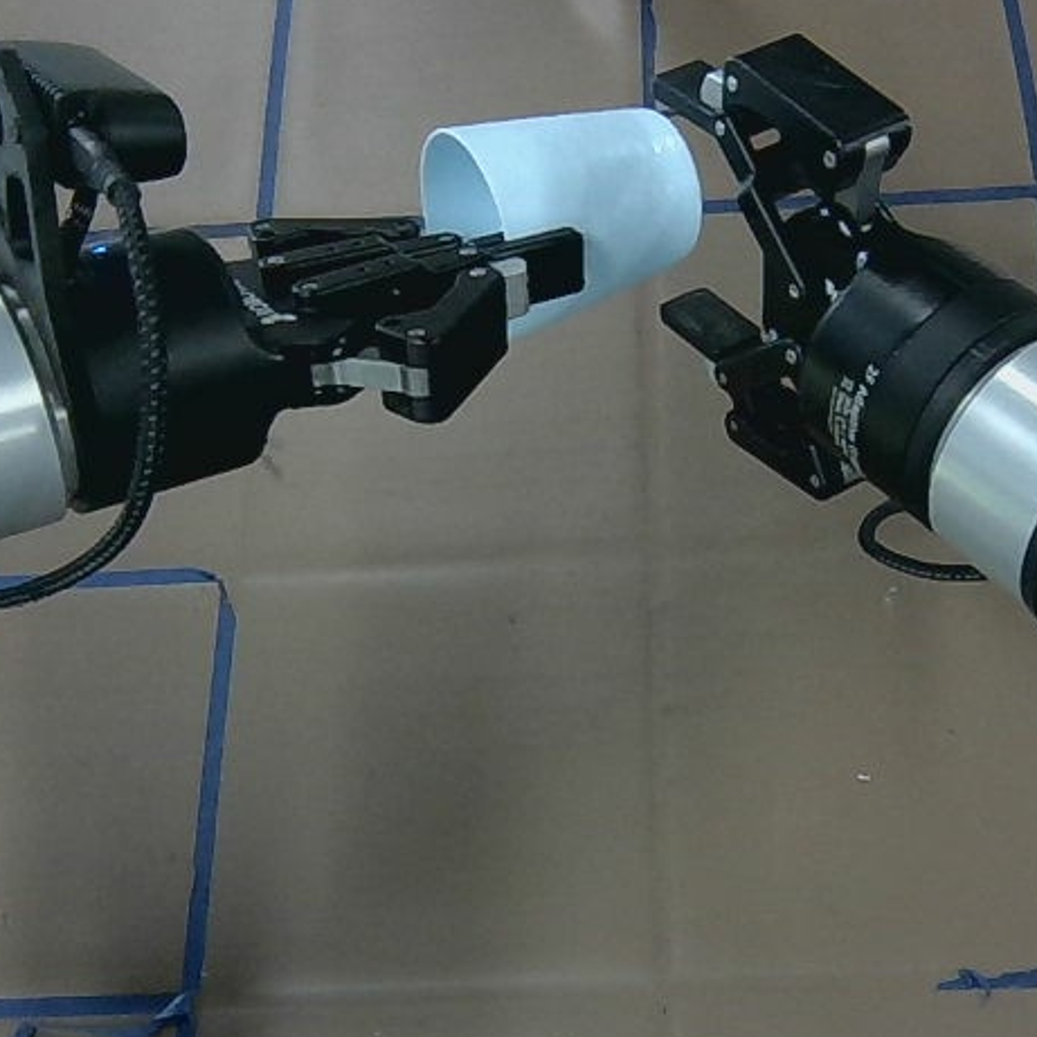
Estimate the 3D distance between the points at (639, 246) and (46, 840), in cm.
48.8
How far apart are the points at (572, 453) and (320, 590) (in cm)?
16.4
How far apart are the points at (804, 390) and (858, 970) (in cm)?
39.9
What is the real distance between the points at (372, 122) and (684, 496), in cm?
34.7
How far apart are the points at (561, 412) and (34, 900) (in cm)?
39.6
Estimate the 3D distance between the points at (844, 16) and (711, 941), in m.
0.615
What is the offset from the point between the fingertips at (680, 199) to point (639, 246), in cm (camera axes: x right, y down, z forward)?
-1.5, 1.9, -0.9
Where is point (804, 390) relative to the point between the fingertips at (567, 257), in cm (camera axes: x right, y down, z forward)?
7.5, 5.3, -6.1
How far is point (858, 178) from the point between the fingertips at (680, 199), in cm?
11.2
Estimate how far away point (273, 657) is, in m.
0.873
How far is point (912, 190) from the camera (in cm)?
97.8
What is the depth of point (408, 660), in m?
0.867
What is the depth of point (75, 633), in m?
0.885
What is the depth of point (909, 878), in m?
0.802
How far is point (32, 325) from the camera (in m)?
0.423
